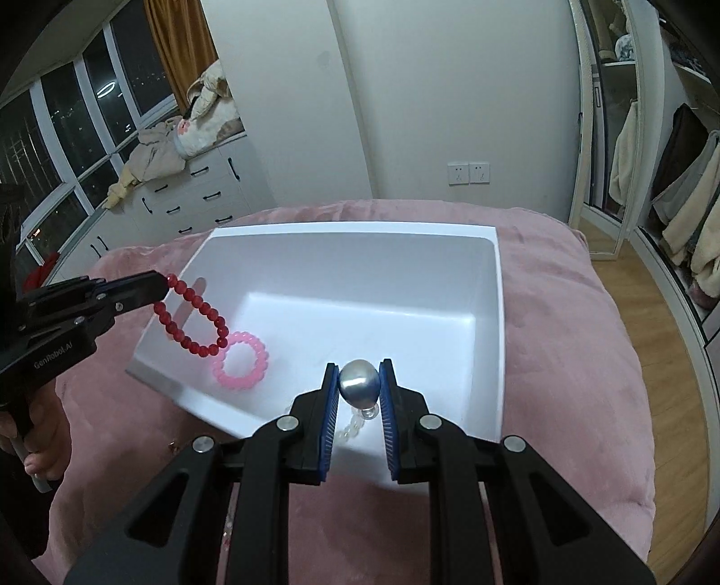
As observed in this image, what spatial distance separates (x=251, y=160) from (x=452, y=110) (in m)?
0.941

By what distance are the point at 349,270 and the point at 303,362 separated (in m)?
0.101

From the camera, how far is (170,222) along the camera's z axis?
146.2 centimetres

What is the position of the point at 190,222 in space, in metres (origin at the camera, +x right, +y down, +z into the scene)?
(-1.078, -0.485, 1.469)

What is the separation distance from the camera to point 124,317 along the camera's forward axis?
37.6 centimetres

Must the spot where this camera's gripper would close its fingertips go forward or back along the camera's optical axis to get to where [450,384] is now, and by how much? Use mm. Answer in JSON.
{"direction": "forward", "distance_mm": 92}

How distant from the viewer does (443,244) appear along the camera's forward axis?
200 millimetres

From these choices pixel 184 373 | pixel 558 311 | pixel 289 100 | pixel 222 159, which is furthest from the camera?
pixel 222 159

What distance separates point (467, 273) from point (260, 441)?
7.77 inches

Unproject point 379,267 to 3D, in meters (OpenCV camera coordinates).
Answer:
(0.017, -0.027, 0.239)

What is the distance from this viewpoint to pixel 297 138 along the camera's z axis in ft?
2.573

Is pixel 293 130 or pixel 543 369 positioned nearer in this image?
pixel 543 369

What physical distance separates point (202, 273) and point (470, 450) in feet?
0.969

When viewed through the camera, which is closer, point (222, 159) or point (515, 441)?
point (515, 441)

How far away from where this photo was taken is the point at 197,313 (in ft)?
0.874

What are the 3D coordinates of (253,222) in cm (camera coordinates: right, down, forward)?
(-18.6, -13.3, 44.6)

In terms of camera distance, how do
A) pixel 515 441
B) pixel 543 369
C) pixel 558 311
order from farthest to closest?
pixel 558 311 → pixel 543 369 → pixel 515 441

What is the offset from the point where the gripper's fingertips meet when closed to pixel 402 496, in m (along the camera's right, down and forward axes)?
(0.030, 0.108, 0.034)

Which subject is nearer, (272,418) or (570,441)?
(570,441)

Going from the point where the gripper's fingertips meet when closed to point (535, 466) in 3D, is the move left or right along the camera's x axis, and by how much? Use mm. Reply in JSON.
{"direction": "right", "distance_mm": 46}

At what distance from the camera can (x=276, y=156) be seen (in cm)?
84.2

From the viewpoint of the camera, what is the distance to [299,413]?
0.086m

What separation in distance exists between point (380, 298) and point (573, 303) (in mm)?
202

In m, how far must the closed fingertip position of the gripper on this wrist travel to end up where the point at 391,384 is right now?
0.030

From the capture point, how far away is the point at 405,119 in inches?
32.00

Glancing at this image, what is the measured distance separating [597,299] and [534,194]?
3.237 ft

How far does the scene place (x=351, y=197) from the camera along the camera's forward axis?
3.135 ft
